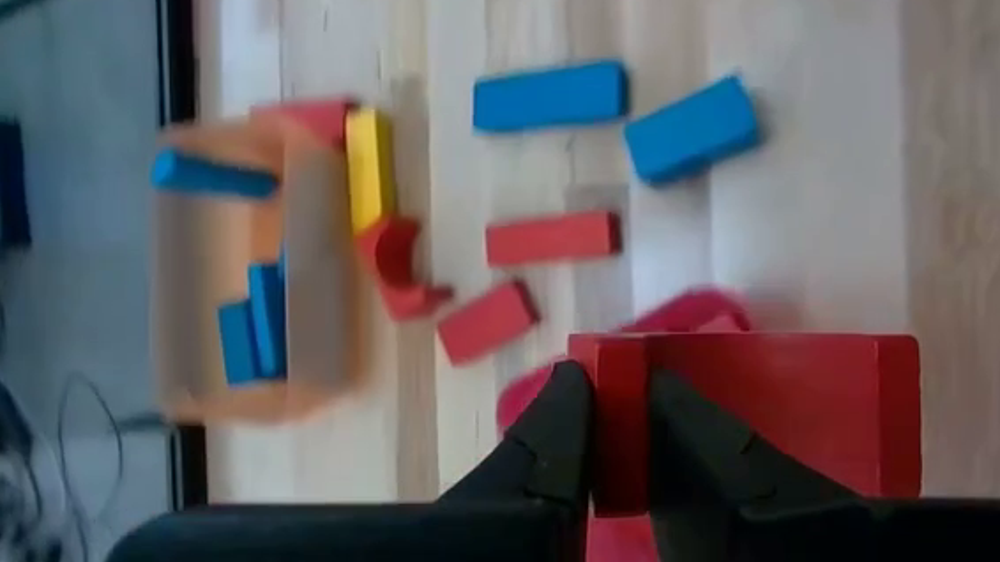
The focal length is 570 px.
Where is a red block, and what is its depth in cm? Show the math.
Position in the image: (580, 235)
Opposite edges: (487, 244), (619, 232)
Size in pixels = √((619 − 487)² + (244 − 232)²) = 133 px
Actual size ≈ 7.7 cm
Depth = focal length × actual size / size in pixels = 570 × 7.7 / 133 = 33.0 cm
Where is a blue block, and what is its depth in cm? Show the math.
Position in the image: (569, 96)
Opposite edges: (546, 69), (553, 127)
Size in pixels = √((553 − 546)² + (127 − 69)²) = 58 px
Actual size ≈ 3.2 cm
Depth = focal length × actual size / size in pixels = 570 × 3.2 / 58 = 31.4 cm
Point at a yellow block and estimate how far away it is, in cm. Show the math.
Position in the image: (368, 124)
Opposite edges: (367, 108), (374, 221)
Size in pixels = √((374 − 367)² + (221 − 108)²) = 113 px
Actual size ≈ 7.3 cm
Depth = focal length × actual size / size in pixels = 570 × 7.3 / 113 = 36.8 cm
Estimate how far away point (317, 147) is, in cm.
35.7
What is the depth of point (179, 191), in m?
0.401
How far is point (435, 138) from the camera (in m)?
0.363
